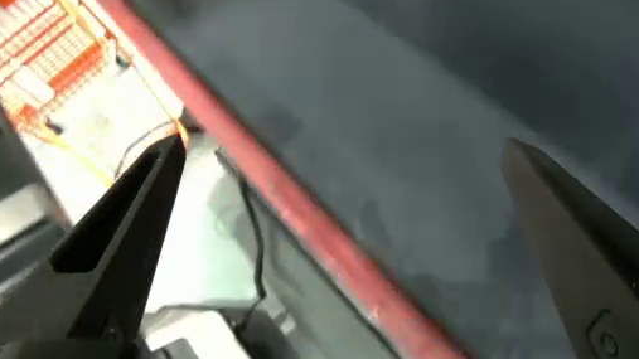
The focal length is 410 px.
Estimate depth: the point at (333, 155). [inches]
12.8 inches

Estimate depth: the point at (347, 203). [inches]
12.2 inches

Estimate depth: the point at (410, 174). [inches]
12.3 inches

Estimate depth: the point at (579, 310). [inches]
3.5 inches

Estimate depth: the point at (354, 272). [inches]
11.6 inches

